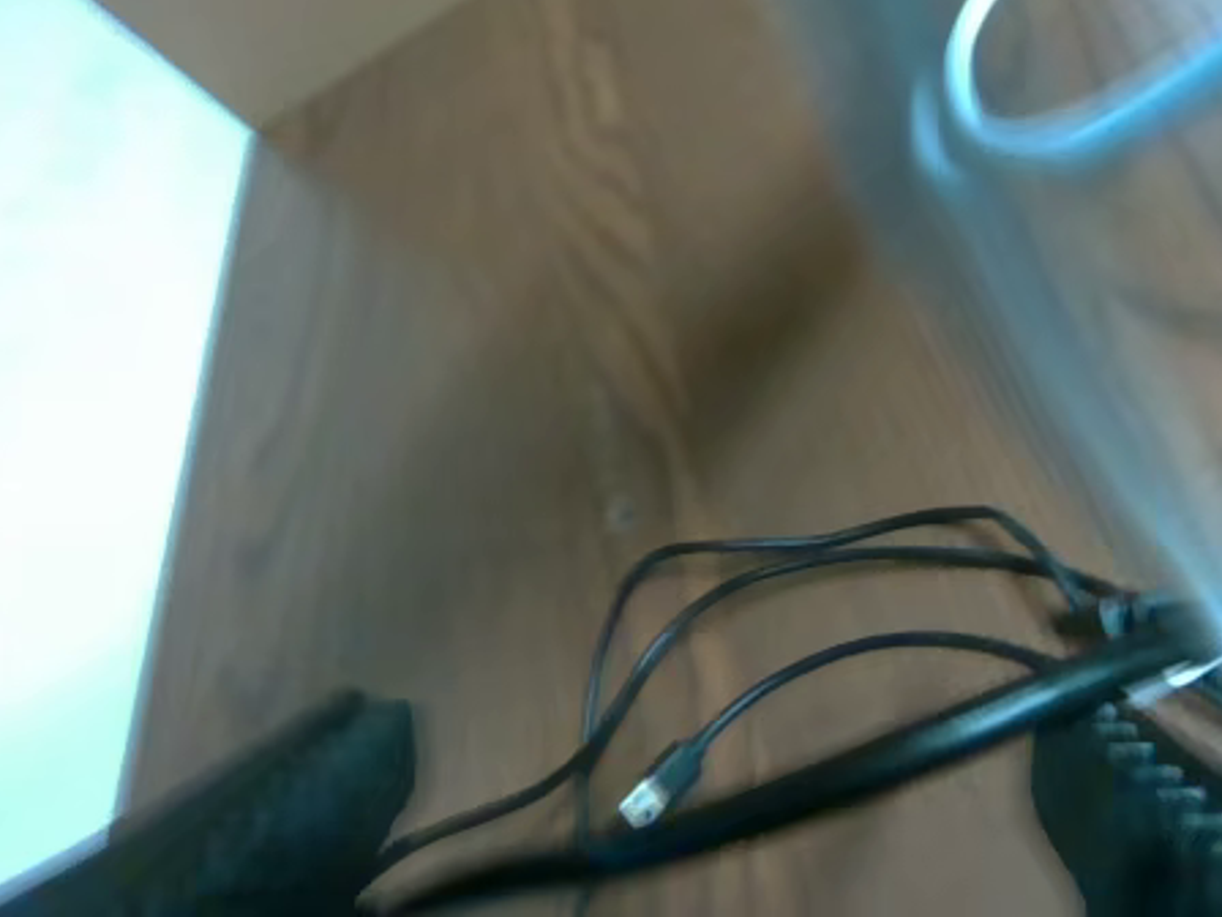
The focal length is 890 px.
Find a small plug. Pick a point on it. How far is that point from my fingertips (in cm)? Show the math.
Where the fingertips would meet: at (717, 740), depth: about 9.5 cm
Small plug: at (675, 770), depth: about 32.5 cm
Ahead = object depth - fingertip depth = 32.5 - 9.5 = 23.0 cm
Right of the fingertips: about -1.8 cm
Down from the fingertips: about 9.3 cm
Total distance = sqrt(ahead^2 + right^2 + down^2) = sqrt(23.0^2 + (-1.8)^2 + 9.3^2) = 24.9 cm
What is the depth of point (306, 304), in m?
0.607
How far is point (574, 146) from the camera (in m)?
0.555
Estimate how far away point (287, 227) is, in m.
0.677
